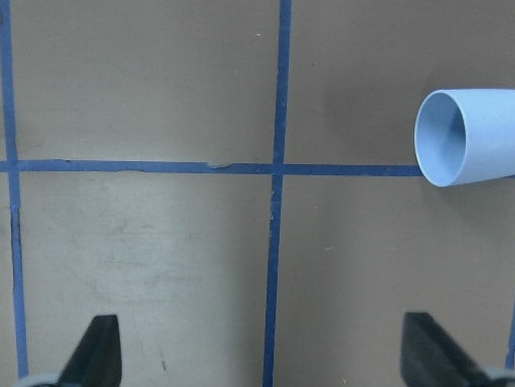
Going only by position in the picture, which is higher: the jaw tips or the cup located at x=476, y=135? the cup located at x=476, y=135
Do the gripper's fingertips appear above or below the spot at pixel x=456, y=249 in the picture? below
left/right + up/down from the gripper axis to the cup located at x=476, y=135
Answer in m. right: 0.167 m / up: 0.053 m
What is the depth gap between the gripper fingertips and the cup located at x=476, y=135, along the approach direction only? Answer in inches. approximately 8.1 in
